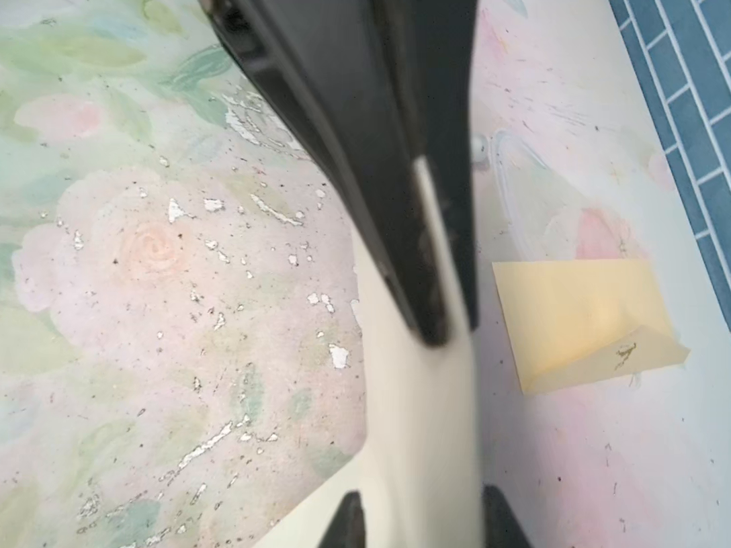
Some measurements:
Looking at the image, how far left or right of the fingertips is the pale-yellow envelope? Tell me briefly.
16.9cm to the right, more or less.

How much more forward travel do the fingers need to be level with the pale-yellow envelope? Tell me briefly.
Roughly 30.3cm.

